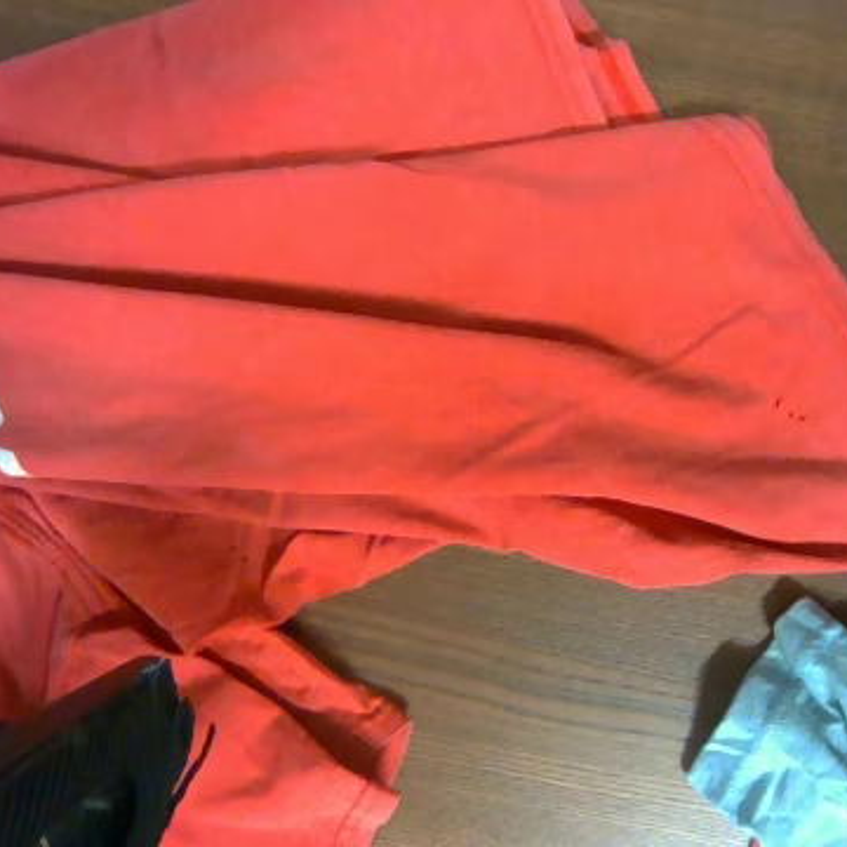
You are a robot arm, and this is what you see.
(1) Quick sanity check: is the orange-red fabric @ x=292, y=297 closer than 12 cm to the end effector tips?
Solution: no
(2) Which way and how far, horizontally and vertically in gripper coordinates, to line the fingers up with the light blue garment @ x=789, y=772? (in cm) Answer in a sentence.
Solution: To line the gripper up with the light blue garment @ x=789, y=772 in its own frame, it should move 10.6 cm to the right and 19.6 cm down.
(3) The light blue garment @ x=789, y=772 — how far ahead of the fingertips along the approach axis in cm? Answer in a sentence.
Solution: The approach depth from the fingertips to the light blue garment @ x=789, y=772 is about 15.8 cm.
